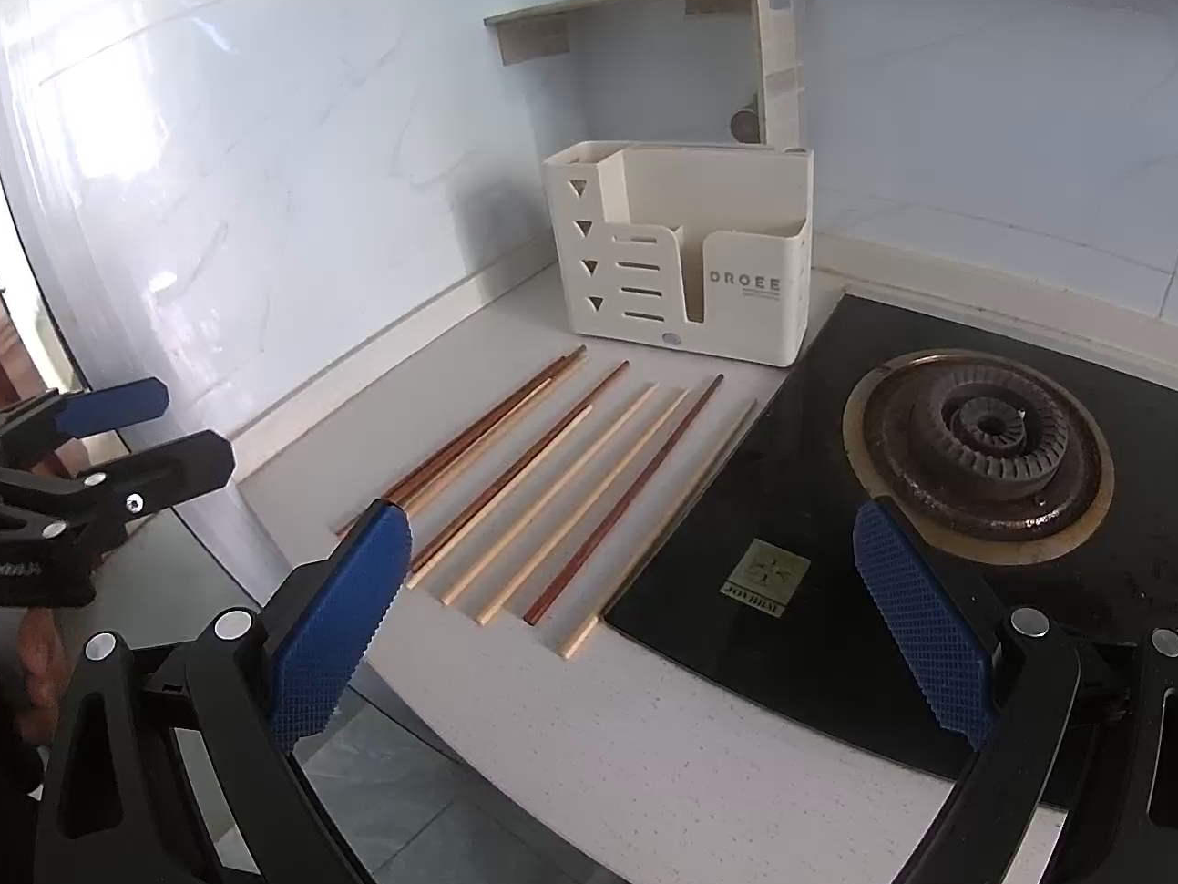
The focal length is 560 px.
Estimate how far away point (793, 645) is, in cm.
25.2
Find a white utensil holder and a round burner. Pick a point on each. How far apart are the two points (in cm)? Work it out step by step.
White utensil holder: pixel (691, 210), depth: about 43.3 cm
Round burner: pixel (979, 445), depth: about 31.4 cm
Offset in the image plane: about 25.2 cm
Depth offset = 43.3 - 31.4 = 11.9 cm
Straight-line distance = sqrt(offset in the image plane^2 + depth offset^2) = sqrt(25.2^2 + 11.9^2) = 27.9 cm
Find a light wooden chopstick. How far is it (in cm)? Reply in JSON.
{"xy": [585, 457], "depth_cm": 38.4}
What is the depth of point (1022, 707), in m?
0.050
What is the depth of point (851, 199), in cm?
52.3
